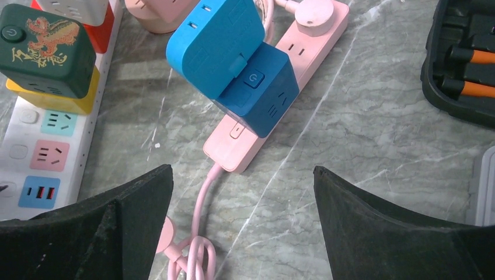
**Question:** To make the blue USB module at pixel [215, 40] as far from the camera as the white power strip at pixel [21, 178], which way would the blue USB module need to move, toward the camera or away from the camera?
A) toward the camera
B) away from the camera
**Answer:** B

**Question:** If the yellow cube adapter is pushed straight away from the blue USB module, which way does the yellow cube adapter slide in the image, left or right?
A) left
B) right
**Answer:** A

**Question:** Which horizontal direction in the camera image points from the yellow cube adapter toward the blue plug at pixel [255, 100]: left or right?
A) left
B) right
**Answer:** B

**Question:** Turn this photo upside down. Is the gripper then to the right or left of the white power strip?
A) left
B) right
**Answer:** A

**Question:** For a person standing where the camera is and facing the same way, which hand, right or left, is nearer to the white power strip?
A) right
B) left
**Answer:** B

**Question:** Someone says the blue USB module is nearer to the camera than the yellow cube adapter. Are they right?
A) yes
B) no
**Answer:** A

